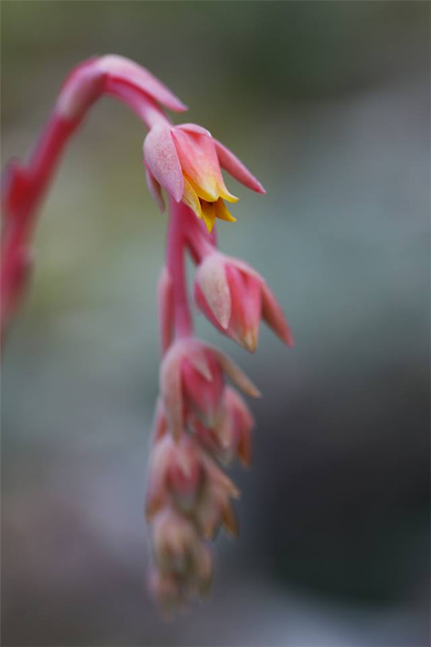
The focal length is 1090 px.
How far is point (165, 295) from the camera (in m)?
0.145
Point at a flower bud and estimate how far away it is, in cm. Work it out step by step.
Position in the image: (238, 300)
Endpoints: (200, 263), (291, 345)
Span in pixels = sqrt((291 - 200)^2 + (345 - 263)^2) = 122 px
Actual span ≈ 1.5 cm
Depth = focal length * actual span / span in pixels = 1090 * 1.5 / 122 = 13.4 cm
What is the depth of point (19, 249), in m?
0.192
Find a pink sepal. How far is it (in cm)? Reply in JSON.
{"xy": [164, 160], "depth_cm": 11.9}
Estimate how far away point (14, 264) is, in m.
0.193
